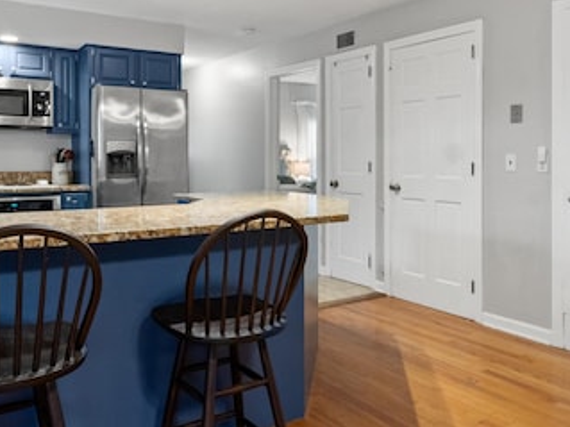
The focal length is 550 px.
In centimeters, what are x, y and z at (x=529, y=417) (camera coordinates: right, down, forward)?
(110, 91, 271)

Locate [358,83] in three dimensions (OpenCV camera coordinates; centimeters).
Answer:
(65, -118, 491)

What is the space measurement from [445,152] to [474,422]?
213cm

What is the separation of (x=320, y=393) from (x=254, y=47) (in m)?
4.30

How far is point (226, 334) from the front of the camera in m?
1.84

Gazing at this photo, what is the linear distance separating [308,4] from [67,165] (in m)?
2.74

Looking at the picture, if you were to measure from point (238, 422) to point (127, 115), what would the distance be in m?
3.26

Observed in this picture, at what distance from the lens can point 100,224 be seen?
193cm

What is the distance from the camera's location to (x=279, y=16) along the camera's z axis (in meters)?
4.79

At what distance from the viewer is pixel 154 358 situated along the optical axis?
2.14m

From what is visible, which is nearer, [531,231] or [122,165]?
[531,231]

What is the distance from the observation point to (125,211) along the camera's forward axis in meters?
2.33

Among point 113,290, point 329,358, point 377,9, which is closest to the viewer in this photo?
point 113,290

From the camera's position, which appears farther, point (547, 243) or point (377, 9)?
point (377, 9)

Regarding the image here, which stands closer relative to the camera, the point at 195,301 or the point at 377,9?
the point at 195,301

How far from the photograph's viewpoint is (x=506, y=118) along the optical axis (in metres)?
3.81

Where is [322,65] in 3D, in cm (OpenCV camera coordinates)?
(36, -145, 528)

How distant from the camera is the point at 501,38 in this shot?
3763 mm

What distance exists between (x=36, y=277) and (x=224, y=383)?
3.00 ft

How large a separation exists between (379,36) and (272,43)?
62.7 inches

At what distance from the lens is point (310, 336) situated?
284 cm

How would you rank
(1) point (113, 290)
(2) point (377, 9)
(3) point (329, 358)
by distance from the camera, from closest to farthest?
(1) point (113, 290) → (3) point (329, 358) → (2) point (377, 9)

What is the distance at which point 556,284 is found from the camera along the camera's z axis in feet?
11.9
